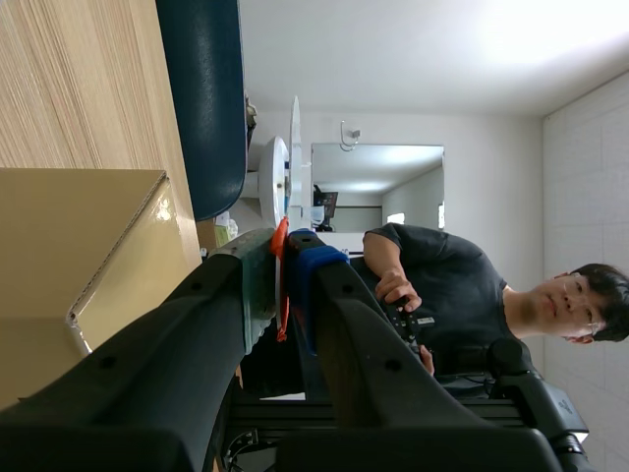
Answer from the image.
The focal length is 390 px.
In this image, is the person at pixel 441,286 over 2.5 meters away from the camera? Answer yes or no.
no

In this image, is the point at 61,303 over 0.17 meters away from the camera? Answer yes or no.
no

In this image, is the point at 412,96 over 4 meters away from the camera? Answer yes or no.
no

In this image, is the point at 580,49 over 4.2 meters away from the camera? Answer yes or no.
no

